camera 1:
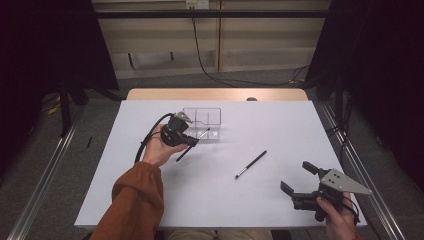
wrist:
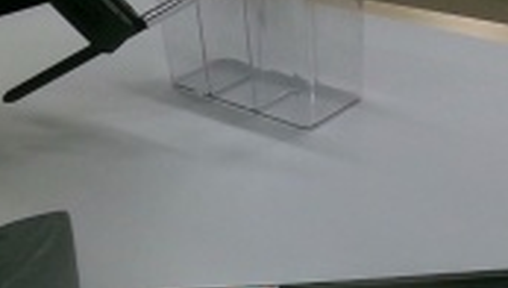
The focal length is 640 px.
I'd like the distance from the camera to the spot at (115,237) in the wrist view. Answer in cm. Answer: 30.3 centimetres
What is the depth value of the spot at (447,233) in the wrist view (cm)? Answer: 27.7 centimetres
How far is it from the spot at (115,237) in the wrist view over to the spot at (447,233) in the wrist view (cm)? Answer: 15.2 centimetres
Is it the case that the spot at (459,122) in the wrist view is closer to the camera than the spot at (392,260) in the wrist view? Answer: no
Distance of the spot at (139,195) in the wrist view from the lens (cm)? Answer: 33.2 centimetres
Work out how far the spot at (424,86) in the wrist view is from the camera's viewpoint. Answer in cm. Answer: 41.8 centimetres
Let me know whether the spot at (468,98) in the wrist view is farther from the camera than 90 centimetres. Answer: no
